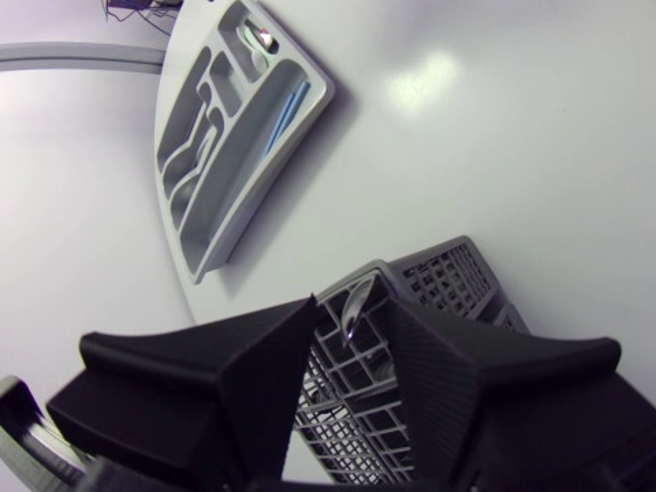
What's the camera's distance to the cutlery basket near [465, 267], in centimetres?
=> Close to 17.0 centimetres.
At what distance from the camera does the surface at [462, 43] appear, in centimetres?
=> That's 18.6 centimetres.
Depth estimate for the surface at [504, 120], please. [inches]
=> Somewhere near 7.1 inches.
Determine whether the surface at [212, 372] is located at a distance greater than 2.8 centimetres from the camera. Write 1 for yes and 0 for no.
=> 1
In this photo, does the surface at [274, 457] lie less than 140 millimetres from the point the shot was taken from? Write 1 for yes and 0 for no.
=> 1
